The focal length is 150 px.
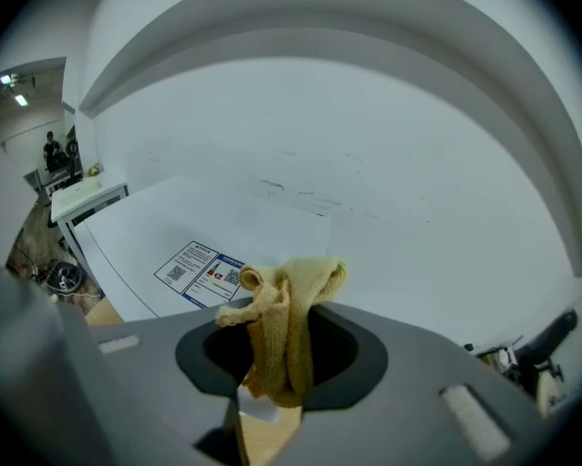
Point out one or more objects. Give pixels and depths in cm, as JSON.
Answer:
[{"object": "cloth", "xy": [287, 315], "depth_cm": 8.1}]

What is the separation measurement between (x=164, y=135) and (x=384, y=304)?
1.15m

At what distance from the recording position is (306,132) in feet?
1.07

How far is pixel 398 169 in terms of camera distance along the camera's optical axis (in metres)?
0.30

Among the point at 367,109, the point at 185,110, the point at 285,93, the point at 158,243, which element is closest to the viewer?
the point at 158,243

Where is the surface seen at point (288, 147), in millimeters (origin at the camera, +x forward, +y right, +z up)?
(358, -7, 222)

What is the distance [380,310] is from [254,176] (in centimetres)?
71.8

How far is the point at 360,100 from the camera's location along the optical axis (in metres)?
0.25

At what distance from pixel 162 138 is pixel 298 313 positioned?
79.7cm

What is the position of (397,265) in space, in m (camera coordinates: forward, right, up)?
(0.431, 0.347, -0.108)

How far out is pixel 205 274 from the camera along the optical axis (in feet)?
0.48

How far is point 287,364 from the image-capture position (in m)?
0.08

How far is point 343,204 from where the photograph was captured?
0.39 m

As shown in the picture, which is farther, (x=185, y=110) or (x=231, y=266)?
(x=185, y=110)

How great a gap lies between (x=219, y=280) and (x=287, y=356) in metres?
0.10

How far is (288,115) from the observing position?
0.31 m

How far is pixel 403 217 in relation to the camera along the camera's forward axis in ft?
1.16

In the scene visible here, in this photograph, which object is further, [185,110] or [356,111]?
[185,110]
